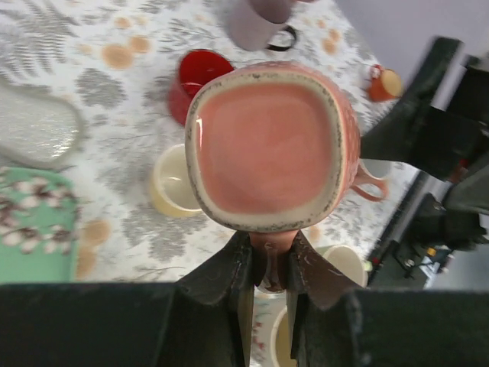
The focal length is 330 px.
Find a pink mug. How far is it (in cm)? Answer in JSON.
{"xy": [276, 167], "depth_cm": 8.9}
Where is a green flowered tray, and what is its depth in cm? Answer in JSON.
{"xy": [12, 204], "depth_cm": 36.7}
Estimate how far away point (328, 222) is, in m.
0.592
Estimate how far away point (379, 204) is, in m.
0.668
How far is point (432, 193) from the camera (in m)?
0.748
